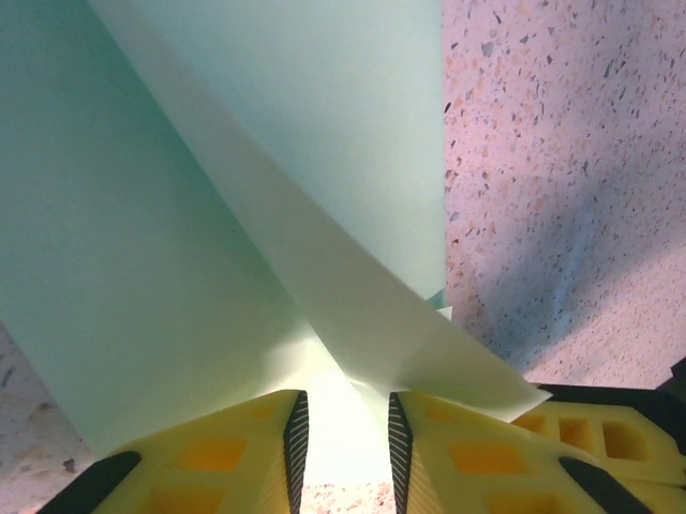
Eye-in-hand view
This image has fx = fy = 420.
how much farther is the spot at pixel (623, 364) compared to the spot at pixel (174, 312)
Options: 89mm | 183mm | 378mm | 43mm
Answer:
183mm
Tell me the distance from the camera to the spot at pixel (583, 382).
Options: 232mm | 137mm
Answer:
232mm
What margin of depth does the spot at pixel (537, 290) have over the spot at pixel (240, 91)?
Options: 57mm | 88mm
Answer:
88mm
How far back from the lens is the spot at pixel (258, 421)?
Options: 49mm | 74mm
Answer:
74mm
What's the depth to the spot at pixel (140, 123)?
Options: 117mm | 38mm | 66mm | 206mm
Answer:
66mm
